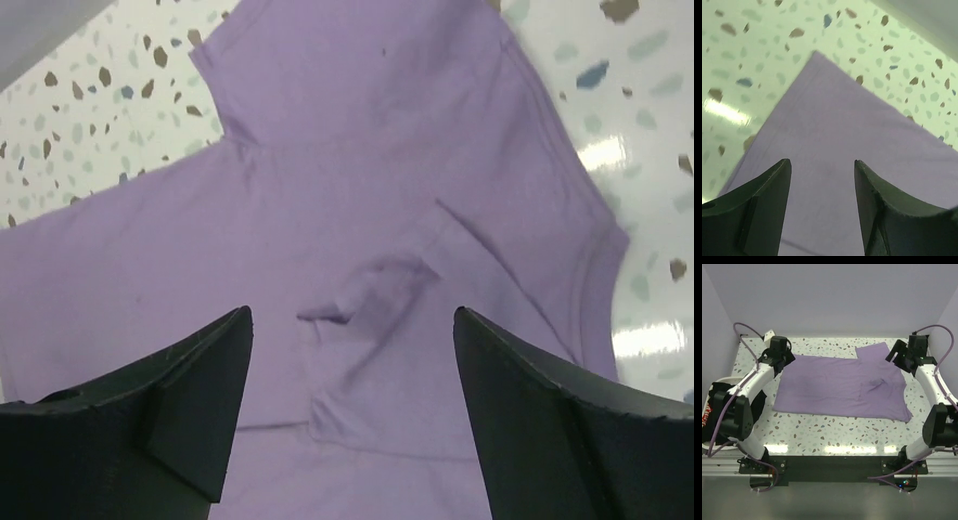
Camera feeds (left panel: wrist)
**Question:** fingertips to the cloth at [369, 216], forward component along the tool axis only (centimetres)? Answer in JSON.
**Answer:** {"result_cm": 15.1}

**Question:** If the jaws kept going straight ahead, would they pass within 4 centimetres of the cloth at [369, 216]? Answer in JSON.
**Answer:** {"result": false}

